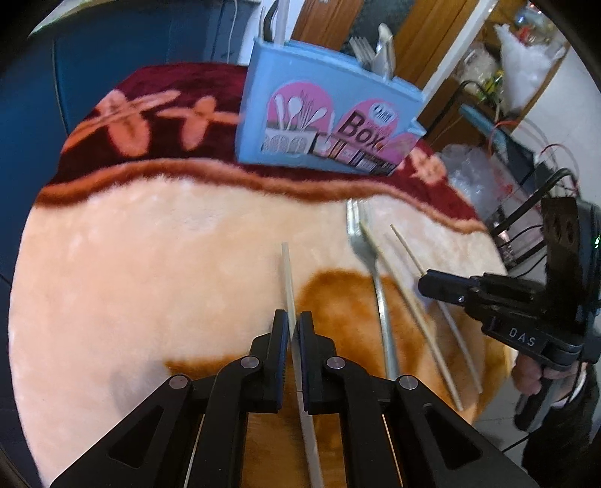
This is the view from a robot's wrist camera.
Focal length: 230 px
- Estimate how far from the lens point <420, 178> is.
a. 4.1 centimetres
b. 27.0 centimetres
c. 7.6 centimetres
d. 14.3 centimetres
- b
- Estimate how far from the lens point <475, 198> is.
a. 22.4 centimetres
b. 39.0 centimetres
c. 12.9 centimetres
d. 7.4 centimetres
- b
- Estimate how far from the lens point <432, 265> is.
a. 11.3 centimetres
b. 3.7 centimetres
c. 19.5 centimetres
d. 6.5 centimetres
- c
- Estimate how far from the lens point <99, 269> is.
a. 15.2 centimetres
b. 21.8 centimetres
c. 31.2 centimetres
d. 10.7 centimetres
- d
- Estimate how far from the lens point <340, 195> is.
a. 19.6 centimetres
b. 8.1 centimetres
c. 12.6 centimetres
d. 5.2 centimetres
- a
